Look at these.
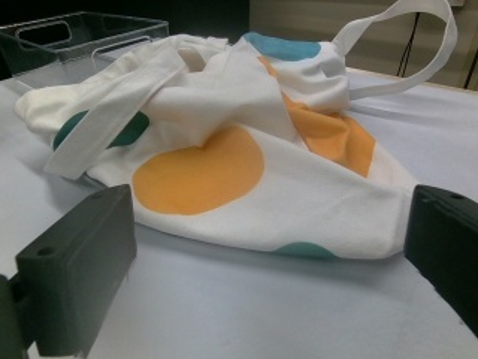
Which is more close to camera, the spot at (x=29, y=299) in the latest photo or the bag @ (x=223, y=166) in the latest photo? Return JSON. {"value": "spot at (x=29, y=299) in the latest photo"}
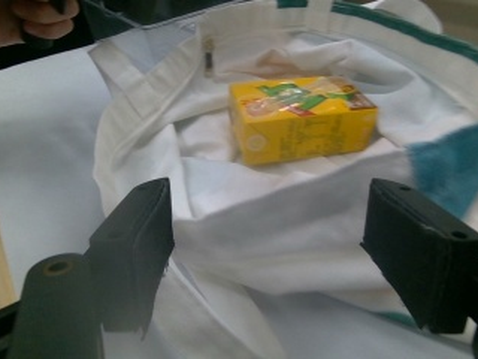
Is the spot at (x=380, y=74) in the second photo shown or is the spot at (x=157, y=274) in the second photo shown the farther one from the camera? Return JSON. {"value": "spot at (x=380, y=74) in the second photo shown"}
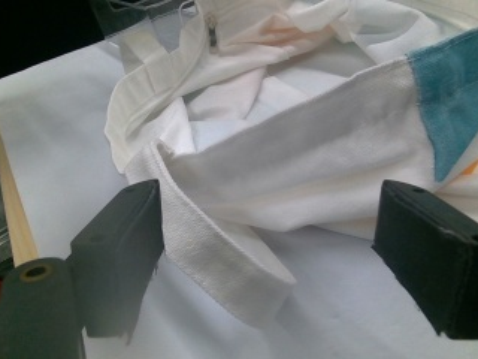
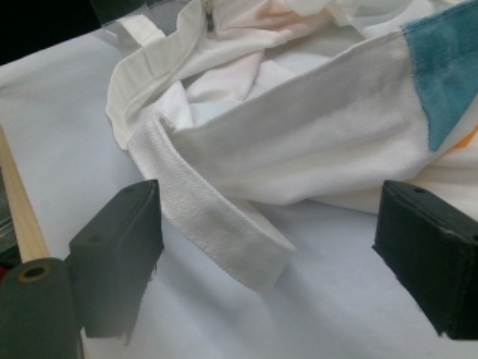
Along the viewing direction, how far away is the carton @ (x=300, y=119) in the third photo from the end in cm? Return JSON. {"value_cm": 24.1}
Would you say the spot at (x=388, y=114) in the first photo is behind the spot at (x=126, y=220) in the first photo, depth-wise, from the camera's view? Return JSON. {"value": true}
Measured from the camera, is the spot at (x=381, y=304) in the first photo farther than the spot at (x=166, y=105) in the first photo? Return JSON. {"value": false}
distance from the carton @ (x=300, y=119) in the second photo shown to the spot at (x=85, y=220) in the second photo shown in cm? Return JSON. {"value_cm": 17.9}
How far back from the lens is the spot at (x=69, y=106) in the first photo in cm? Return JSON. {"value_cm": 27.3}
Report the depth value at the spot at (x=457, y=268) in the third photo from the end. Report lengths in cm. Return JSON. {"value_cm": 6.7}
